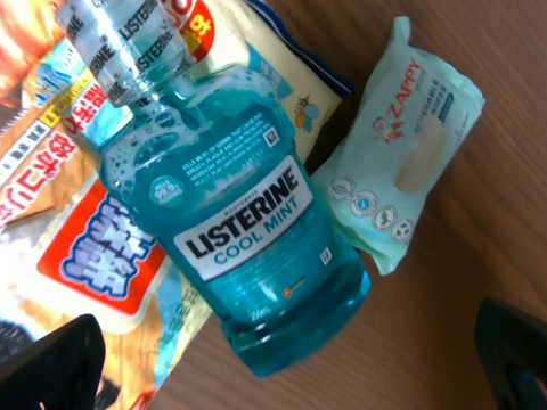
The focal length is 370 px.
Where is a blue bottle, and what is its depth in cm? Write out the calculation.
Position in the image: (202, 171)
Edge pixels: (136, 219), (280, 106)
Span in the image = √((280 - 136)² + (219 - 106)²) = 183 px
Real span ≈ 6.3 cm
Depth = focal length × real span / span in the image = 370 × 6.3 / 183 = 12.7 cm
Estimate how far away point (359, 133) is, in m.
0.180
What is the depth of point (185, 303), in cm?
16.0
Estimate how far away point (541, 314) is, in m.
0.282
